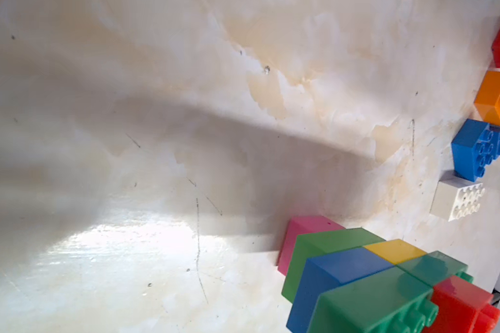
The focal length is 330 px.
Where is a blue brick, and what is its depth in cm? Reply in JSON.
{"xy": [330, 271], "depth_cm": 13.1}
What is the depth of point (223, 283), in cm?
16.9
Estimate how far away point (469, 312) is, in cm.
13.2
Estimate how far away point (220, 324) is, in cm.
17.6
